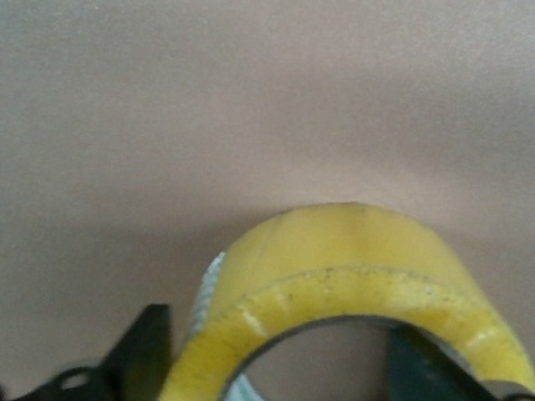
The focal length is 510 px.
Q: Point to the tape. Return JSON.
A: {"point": [345, 285]}
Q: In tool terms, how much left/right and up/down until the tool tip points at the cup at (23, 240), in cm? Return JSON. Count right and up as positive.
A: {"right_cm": null, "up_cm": null}
